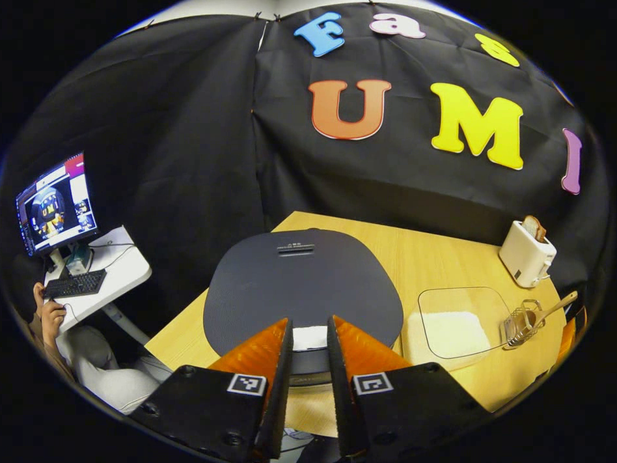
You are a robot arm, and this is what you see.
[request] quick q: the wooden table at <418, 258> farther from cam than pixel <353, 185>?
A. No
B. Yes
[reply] A
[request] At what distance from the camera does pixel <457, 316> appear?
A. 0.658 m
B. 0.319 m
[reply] B
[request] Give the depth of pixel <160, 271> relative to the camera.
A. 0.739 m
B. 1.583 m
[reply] A
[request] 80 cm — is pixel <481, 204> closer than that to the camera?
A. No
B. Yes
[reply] B
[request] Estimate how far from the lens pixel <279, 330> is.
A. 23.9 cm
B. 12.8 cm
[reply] B
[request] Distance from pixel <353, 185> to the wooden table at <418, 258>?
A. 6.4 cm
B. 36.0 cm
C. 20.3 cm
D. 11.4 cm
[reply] B
